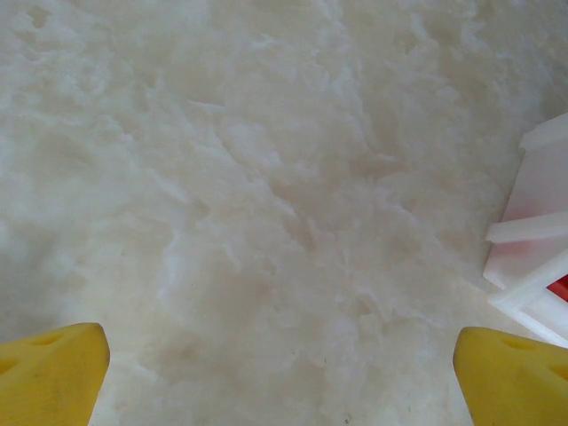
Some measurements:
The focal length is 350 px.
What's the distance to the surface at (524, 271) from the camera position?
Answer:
8.8 inches.
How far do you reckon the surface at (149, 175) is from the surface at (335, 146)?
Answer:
4.9 inches.
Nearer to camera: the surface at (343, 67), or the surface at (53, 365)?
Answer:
The surface at (53, 365).
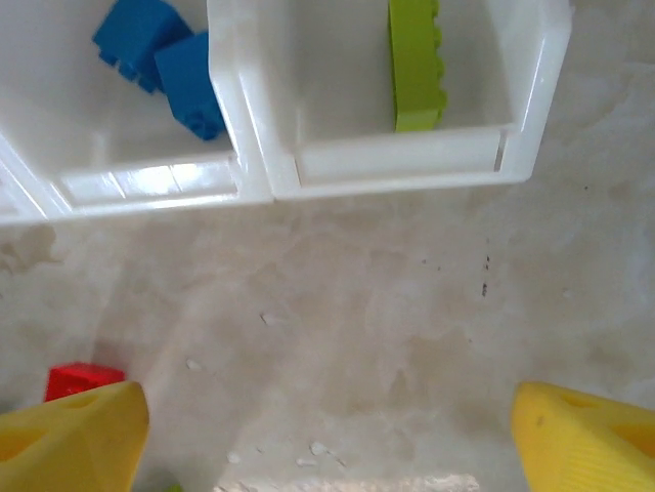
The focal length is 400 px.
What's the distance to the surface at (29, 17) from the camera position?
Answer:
7.8 inches.
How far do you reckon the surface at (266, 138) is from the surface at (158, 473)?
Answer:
7.6 inches.
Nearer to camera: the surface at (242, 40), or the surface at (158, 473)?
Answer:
The surface at (242, 40).
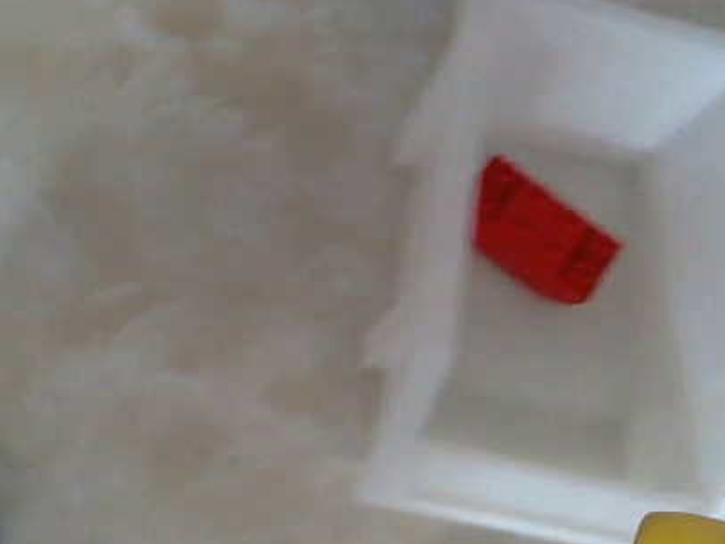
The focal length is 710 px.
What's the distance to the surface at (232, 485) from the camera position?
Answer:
9.8 inches.
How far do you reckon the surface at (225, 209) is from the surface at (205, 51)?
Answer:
3.0 inches.
